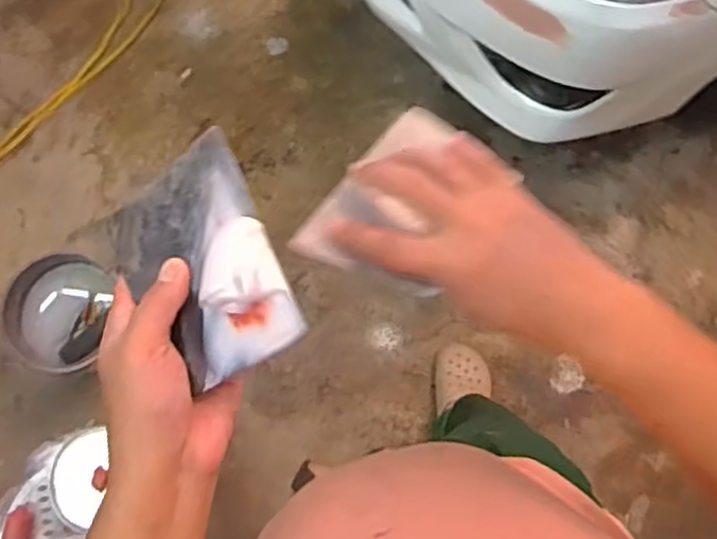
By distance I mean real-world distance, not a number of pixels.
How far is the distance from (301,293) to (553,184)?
0.65 m

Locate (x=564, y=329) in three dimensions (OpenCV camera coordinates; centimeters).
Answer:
(12.2, 3.5, 42.8)

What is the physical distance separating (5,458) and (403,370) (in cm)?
88.8

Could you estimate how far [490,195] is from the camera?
0.44 metres

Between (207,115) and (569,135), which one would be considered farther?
(207,115)

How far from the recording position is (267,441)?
1632 millimetres

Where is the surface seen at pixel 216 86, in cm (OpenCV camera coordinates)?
(-34.9, -45.1, 178.8)

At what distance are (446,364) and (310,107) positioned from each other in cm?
71.8

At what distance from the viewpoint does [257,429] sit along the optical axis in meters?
1.63

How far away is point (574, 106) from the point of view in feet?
4.36

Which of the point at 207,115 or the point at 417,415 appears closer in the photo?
the point at 417,415

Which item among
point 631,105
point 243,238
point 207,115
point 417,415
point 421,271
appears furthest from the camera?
point 207,115

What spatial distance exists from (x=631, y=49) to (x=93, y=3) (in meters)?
1.35

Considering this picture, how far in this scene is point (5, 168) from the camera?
170.5 cm

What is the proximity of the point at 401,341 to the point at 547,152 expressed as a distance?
1.906ft

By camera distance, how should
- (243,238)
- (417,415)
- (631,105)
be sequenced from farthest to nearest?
(417,415) > (631,105) > (243,238)

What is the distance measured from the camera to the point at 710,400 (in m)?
0.40

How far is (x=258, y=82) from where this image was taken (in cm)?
180.3

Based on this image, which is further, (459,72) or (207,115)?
(207,115)

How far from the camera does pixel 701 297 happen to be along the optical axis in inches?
65.40

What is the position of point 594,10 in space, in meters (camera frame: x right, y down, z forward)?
(0.343, -0.376, 1.052)

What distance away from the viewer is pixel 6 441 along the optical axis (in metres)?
1.57

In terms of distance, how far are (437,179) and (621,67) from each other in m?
0.87
